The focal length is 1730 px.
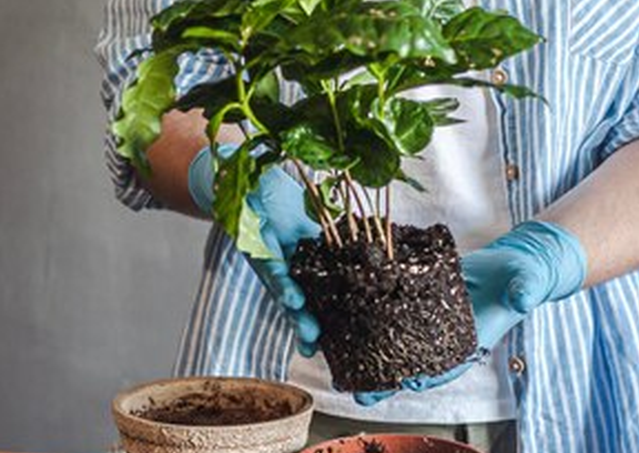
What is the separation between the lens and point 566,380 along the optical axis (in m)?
1.71

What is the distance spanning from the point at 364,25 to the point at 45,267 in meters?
2.13

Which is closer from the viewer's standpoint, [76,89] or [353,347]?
[353,347]

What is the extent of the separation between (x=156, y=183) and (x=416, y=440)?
0.55 meters

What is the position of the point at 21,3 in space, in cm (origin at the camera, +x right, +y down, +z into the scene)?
(-55, -41, 314)

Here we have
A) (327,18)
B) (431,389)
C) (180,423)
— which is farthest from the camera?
(431,389)

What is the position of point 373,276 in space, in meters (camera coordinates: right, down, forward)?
(0.04, 0.04, 1.41)

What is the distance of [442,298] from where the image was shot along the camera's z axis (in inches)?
56.2

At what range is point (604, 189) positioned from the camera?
1.67m

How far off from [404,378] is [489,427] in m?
0.31

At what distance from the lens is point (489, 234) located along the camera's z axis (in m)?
1.76

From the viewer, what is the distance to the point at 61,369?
323 centimetres

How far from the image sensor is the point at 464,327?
1.46 metres

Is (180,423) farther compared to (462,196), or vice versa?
(462,196)

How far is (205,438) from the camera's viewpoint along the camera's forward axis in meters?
1.33

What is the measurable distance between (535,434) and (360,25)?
66cm

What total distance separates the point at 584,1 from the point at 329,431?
50 centimetres

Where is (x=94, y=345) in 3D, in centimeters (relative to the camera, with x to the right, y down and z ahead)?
(-42, 22, 320)

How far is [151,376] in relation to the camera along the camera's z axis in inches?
125

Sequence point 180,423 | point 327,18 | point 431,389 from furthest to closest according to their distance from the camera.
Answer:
point 431,389
point 180,423
point 327,18

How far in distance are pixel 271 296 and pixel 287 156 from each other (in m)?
0.37

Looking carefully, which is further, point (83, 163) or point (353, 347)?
point (83, 163)

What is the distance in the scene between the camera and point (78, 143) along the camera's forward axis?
3161 millimetres
